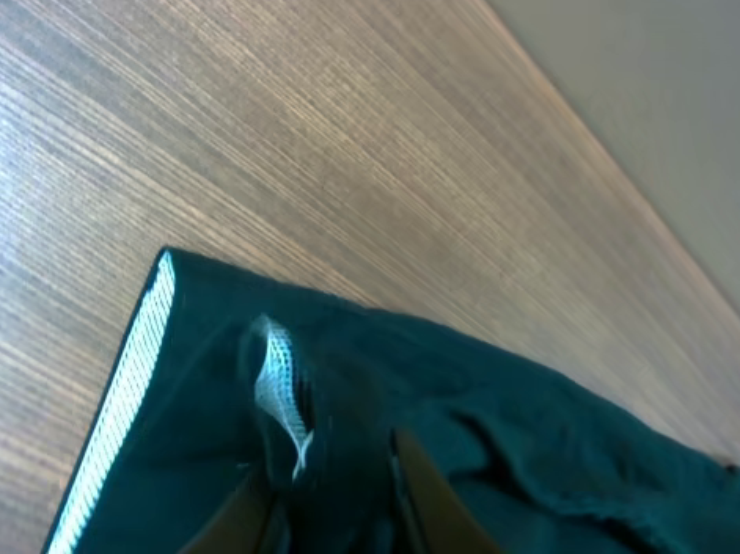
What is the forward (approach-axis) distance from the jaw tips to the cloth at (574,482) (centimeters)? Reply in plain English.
Something like 14.9 cm.
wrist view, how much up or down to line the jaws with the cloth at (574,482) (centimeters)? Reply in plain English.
That's 17.7 cm down, gripper frame.
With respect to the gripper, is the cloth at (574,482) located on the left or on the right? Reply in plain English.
Hmm, right.
